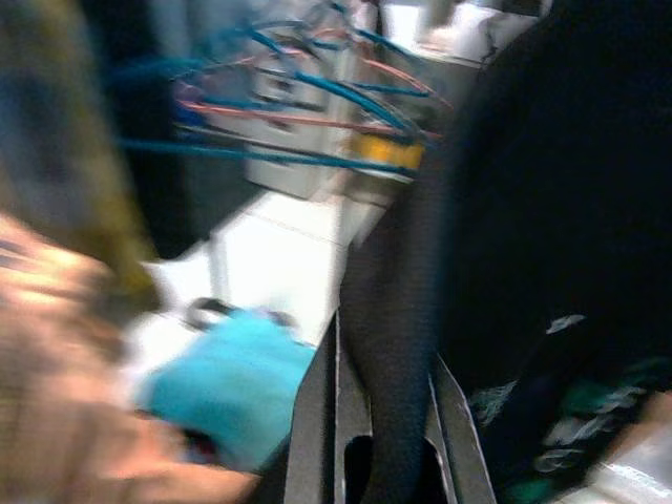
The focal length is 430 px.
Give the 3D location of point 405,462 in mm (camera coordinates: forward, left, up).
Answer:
(65, -10, -33)

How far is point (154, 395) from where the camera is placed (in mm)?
819

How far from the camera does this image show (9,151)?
27.5 cm

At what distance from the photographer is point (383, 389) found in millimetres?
70

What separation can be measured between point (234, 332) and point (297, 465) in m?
0.85

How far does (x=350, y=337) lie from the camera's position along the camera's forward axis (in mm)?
81

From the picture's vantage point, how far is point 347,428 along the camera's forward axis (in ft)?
0.22

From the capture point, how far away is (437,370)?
2.97 inches

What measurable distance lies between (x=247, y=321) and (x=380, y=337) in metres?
0.84

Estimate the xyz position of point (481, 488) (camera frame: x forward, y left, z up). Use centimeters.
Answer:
(6.2, -2.1, -3.6)

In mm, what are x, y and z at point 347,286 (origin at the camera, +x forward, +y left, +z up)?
(93, -2, -8)

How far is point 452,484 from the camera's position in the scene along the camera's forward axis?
0.202 feet

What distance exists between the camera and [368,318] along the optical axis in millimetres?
80

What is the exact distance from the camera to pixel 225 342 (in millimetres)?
866
